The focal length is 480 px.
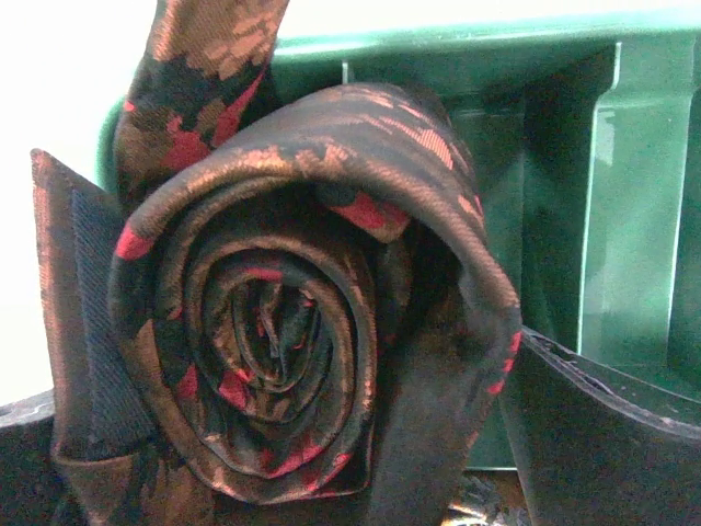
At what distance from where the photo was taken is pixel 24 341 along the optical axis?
223 millimetres

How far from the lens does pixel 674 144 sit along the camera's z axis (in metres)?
0.173

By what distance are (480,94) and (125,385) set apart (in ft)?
0.462

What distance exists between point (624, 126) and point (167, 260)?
0.172m

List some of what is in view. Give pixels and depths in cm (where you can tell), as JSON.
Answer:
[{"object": "rolled tie", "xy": [272, 318]}, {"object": "green bin", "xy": [655, 219], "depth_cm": 18.0}]

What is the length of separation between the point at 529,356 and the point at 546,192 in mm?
67

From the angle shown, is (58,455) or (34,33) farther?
(34,33)

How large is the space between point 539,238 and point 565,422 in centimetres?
8.6

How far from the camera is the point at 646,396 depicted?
82 mm

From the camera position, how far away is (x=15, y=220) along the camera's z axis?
0.687 feet

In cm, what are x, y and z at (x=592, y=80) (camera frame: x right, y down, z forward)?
(6.1, -4.6, 11.8)

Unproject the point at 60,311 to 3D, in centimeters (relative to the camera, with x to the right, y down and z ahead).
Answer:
(-4.1, 0.7, 6.8)

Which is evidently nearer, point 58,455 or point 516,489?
point 58,455

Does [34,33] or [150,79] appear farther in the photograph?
[34,33]

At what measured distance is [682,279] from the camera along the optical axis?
17.9 cm

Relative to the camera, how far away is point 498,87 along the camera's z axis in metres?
0.153

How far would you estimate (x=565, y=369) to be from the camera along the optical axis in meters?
0.097

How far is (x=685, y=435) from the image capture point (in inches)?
2.33
